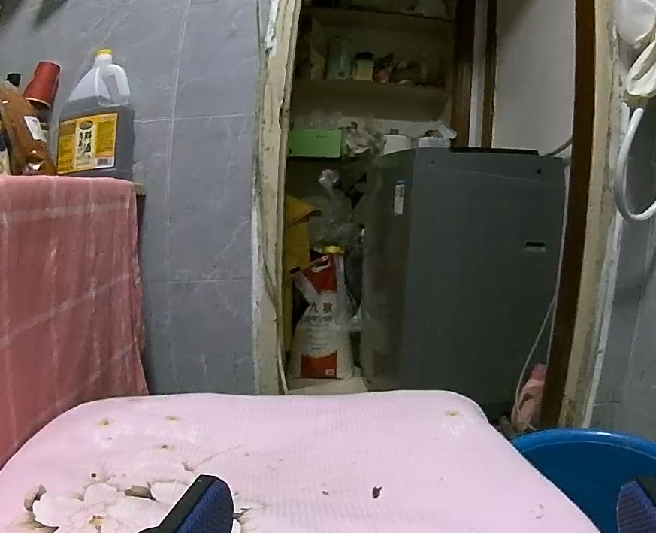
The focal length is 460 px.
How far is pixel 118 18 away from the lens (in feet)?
2.436

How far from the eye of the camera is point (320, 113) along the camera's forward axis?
6.779 feet

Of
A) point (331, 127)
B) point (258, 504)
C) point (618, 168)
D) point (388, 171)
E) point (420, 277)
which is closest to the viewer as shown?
point (258, 504)

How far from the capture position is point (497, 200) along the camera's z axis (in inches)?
48.83

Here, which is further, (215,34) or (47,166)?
(215,34)

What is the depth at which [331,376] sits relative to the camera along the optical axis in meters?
1.789

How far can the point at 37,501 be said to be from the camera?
26.1 cm

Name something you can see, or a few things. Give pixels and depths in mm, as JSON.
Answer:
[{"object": "oil jug", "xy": [95, 119], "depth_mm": 690}]

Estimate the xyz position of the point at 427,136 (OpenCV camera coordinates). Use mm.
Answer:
(444, -626, 2096)

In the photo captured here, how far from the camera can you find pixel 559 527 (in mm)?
234

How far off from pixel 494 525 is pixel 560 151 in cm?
135.5

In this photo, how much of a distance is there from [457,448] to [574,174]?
2.871ft

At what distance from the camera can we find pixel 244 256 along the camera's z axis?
33.01 inches

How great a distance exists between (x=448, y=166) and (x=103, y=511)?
114.6 centimetres

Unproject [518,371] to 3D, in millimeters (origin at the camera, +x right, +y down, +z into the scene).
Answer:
(591, 321, 1318)

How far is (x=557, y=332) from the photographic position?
3.405ft

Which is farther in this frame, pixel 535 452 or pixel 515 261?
pixel 515 261

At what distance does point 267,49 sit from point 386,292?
0.863 m
